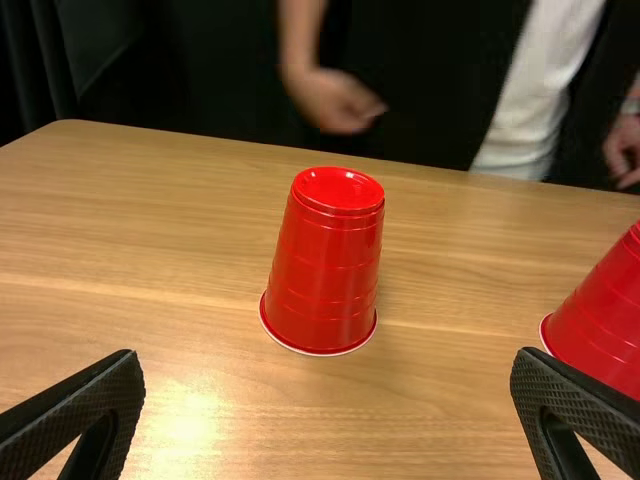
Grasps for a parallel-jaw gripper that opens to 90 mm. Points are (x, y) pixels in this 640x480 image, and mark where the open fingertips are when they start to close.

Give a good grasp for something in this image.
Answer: [[267, 223], [394, 246]]

